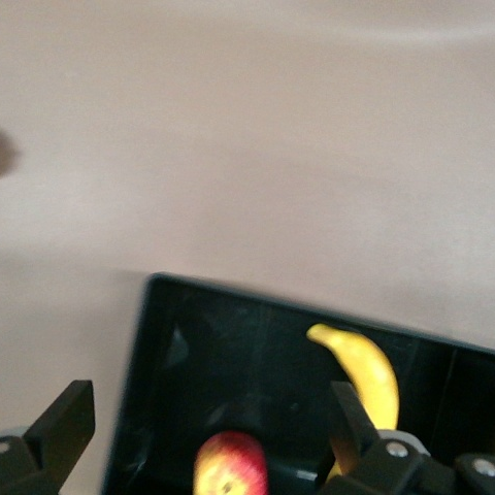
How much should the claw move across and up or down to aim at the red-and-yellow apple, in centimetres? No need to be exact. -> right by 1, down by 15
how much further does the gripper need to advance to be level with the box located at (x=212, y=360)
(in centimetres) No need to be exact. Digits only. -> 25
How much left-right adjustment before the fingers are lined up with the banana, in centimetres? No need to be exact. -> right by 13
How far must the jaws travel forward to reach the level of the banana, in centimetres? No need to be exact. Digits only. -> 21
Would the red-and-yellow apple remain out ahead of the end effector after it moves 8.5 centimeters forward? Reply YES or NO. -> YES
